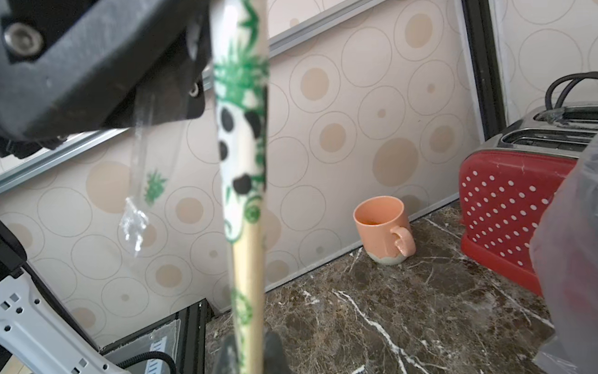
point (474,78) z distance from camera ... 695 mm
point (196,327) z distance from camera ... 641 mm
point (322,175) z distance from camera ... 688 mm
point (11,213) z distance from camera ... 537 mm
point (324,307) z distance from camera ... 581 mm
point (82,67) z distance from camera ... 56 mm
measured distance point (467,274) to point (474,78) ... 383 mm
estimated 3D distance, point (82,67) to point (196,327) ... 681 mm
